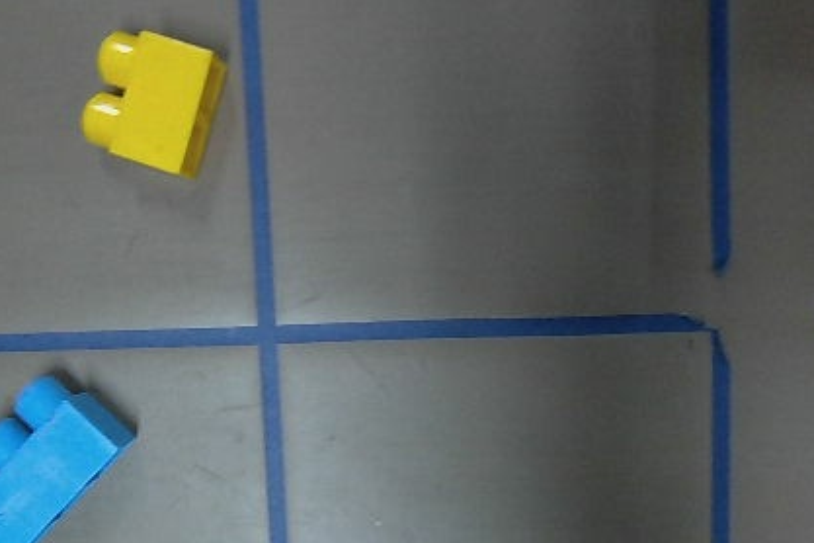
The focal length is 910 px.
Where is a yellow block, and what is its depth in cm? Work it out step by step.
Position in the image: (168, 81)
Edges: (134, 160), (169, 38)
Apparent size = √((169 − 134)² + (160 − 38)²) = 127 px
Real size ≈ 6.1 cm
Depth = focal length × real size ÷ apparent size = 910 × 6.1 ÷ 127 = 43.7 cm
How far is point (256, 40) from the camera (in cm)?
46.8
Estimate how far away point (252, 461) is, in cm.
49.2
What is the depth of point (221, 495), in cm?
49.5
